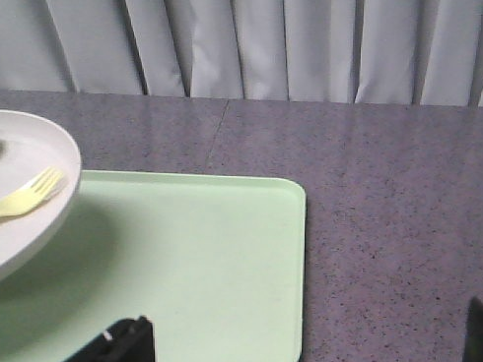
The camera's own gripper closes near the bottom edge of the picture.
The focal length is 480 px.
the fork left/right of gripper:
left
the plate @ x=31, y=144 approach depth from the fingertips:
33.3 centimetres
side offset from the gripper to the plate @ x=31, y=144:
left by 24.3 centimetres
the tray @ x=197, y=253 left-right relation to gripper:
left
the tray @ x=197, y=253 approach depth from the fingertips:
30.6 centimetres
